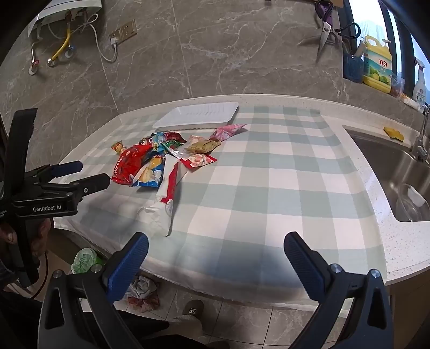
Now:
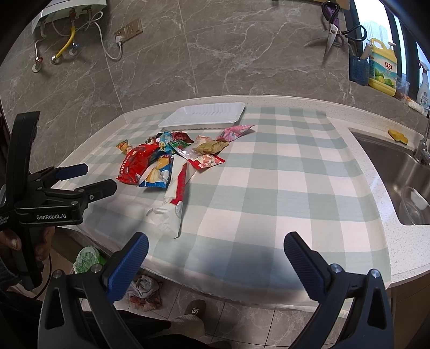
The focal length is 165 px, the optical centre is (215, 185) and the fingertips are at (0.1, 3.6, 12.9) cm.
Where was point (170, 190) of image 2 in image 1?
[161, 189]
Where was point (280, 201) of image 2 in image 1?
[271, 199]
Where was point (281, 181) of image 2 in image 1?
[272, 178]
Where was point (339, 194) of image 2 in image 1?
[331, 191]
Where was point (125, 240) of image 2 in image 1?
[119, 239]
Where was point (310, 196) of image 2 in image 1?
[302, 193]
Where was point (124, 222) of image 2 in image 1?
[118, 221]
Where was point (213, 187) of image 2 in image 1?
[205, 186]
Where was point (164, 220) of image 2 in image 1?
[155, 218]
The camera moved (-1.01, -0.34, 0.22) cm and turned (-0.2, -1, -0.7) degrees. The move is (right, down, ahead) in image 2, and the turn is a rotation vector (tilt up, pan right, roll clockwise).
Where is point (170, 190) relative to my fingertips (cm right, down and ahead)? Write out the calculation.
In image 1: (161, 189)
Lens distortion: small
Corrected for the turn = (161, 189) rotated by (0.2, 1, 0.7) degrees = (164, 188)
Shift in x = 164 - 170 = -6 px, too small to triangulate
Depth: about 26.0 cm
Right of the camera: about -7.3 cm
Down from the camera: about 0.8 cm
Offset = (right, down, depth) - fingertips = (-7.3, 0.8, 26.0) - (0.1, 3.6, 12.9) = (-7.4, -2.8, 13.1) cm
If I closed now, would that point be between the fingertips? no
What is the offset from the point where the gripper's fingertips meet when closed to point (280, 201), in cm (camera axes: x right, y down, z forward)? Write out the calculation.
In image 1: (271, 199)
Lens distortion: small
Corrected for the turn = (271, 199) rotated by (0.2, 1, 0.7) degrees = (274, 199)
Shift in x = 274 - 280 = -6 px, too small to triangulate
Depth: about 24.3 cm
Right of the camera: about 10.1 cm
Down from the camera: about 2.6 cm
Offset = (right, down, depth) - fingertips = (10.1, 2.6, 24.3) - (0.1, 3.6, 12.9) = (10.0, -1.0, 11.4) cm
If I closed now, would that point be between the fingertips? no
